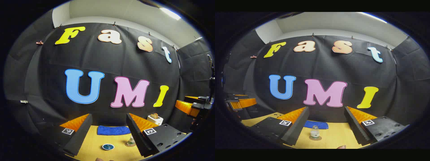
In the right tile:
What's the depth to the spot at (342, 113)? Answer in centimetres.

66.1 cm

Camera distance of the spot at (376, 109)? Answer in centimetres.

63.5 cm

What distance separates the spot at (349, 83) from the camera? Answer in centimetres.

67.3 cm

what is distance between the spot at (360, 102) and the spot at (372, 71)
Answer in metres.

0.396 m

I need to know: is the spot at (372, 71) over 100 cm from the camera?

no

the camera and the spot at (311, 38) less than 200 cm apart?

yes

